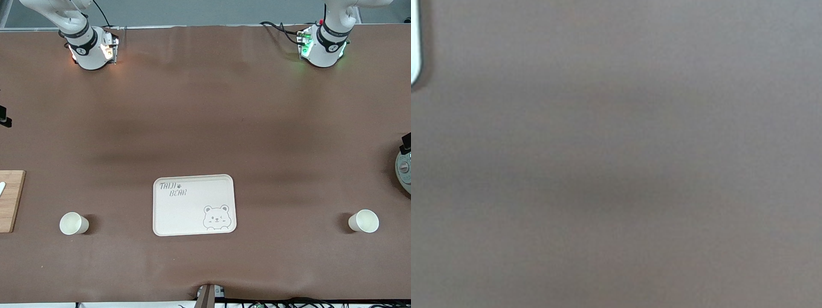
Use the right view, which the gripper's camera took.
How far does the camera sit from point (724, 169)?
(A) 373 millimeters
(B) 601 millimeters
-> B
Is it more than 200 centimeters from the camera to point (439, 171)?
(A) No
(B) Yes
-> A
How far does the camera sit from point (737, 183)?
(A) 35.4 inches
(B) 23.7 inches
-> B
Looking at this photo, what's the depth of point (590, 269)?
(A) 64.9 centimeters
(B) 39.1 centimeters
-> A
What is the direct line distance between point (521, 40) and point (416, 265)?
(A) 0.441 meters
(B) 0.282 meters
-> B
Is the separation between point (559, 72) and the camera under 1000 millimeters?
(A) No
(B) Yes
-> B
